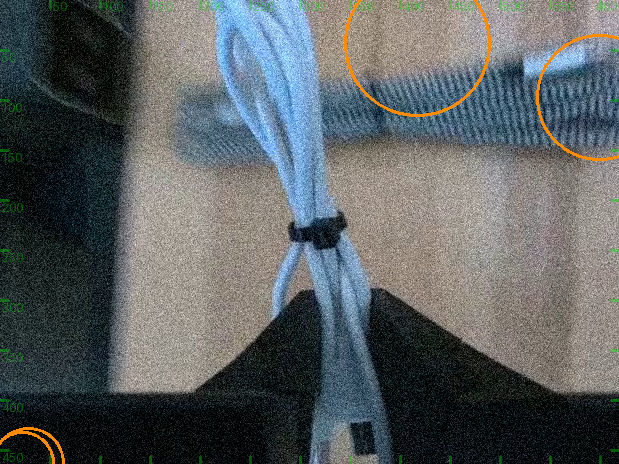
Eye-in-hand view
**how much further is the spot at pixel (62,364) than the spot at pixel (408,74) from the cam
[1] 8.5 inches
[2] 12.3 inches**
[2] 12.3 inches

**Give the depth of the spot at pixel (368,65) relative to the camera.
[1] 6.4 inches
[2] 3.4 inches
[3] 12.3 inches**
[1] 6.4 inches

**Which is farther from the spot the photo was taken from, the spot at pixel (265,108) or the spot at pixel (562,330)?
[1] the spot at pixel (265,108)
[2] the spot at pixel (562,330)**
[2] the spot at pixel (562,330)

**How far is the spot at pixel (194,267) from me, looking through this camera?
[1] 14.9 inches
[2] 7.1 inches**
[2] 7.1 inches

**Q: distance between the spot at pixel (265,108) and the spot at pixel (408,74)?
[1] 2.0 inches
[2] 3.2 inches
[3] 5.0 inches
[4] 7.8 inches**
[2] 3.2 inches

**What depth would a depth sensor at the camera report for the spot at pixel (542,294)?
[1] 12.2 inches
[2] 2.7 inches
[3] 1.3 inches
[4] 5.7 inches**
[4] 5.7 inches

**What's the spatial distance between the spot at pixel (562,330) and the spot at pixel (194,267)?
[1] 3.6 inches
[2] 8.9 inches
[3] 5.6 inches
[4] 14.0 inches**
[3] 5.6 inches

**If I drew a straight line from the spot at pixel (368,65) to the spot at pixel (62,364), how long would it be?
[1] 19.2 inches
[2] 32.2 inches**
[1] 19.2 inches

